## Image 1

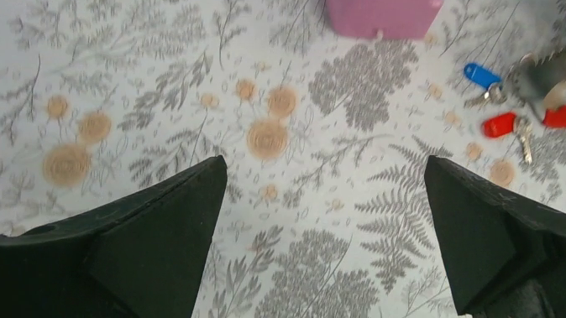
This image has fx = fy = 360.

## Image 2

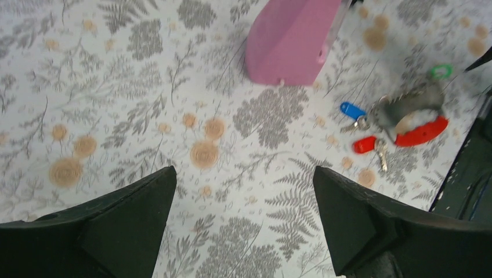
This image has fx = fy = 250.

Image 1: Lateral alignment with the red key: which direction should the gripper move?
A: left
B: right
B

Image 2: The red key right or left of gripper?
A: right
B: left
A

